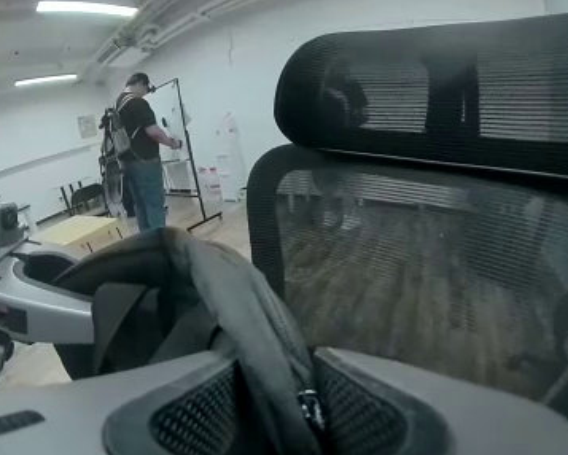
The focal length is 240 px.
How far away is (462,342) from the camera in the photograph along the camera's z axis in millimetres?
212

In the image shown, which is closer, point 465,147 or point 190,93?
point 465,147

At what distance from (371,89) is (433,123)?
7.7 centimetres

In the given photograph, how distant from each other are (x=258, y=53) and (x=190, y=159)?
1.791m

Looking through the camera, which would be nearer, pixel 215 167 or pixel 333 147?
pixel 333 147

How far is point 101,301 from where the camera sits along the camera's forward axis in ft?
0.384

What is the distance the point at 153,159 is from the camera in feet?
6.687

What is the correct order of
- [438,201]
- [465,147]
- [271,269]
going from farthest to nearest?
[271,269] > [438,201] > [465,147]

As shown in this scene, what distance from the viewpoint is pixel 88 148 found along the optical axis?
466.0 cm

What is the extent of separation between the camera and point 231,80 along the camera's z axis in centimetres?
318.6

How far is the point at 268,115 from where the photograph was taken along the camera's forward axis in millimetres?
3148

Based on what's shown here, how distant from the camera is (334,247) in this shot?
0.309m

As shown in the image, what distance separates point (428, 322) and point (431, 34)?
327mm

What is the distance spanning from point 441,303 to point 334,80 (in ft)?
0.909

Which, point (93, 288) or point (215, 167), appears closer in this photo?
point (93, 288)

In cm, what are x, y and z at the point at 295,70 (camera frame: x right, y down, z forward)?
(1.3, -18.3, 25.2)

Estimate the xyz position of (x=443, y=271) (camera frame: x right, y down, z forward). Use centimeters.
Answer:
(16.7, 4.5, 22.2)

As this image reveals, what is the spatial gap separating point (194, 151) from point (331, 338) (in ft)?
13.985

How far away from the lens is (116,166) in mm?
1872

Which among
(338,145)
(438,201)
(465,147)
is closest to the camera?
(465,147)

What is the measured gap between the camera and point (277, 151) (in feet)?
1.131

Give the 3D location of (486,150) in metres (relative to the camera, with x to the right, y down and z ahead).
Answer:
(0.185, -0.072, 0.176)

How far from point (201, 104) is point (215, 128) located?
1.649ft
